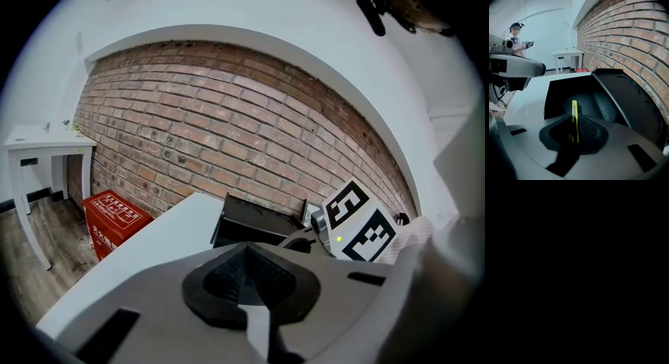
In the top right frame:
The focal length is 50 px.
Query: Between the yellow utility knife near [574, 117] and pixel [571, 65], how much farther out is the latter, in inches?
Result: Around 64.9 in deeper.
Query: i need the depth for pixel [559, 55]
Give it in inches.
Result: Approximately 31.3 in.
Query: How far would I have to move to get from the yellow utility knife near [574, 117] to pixel [559, 55] in a straight line, in inches?
Result: They're about 39.9 in apart.
Query: From where the camera sits, does pixel [543, 46] lie nearer than pixel [585, 68]? Reply YES or NO.
Result: NO
Query: Which is at less depth: pixel [624, 83] or pixel [608, 54]?
Result: Pixel [624, 83], I think.
Query: For this image, determine the depth of pixel [575, 43]. Give it in inches.
Result: It's roughly 49.9 in from the lens.
Query: How distant is pixel [624, 83] from pixel [575, 43], in inches?
Result: Roughly 70.7 in in a straight line.
